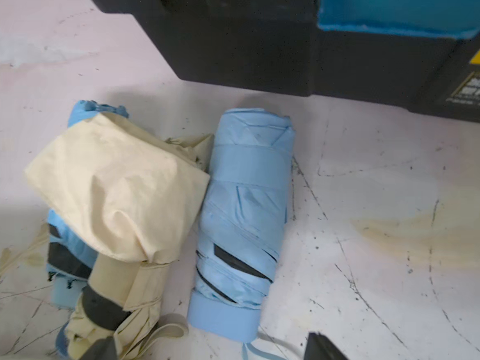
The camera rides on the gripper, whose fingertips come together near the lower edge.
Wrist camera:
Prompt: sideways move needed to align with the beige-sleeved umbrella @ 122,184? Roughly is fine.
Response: 2 inches to the left

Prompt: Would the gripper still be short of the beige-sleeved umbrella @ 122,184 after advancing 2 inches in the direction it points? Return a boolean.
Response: true

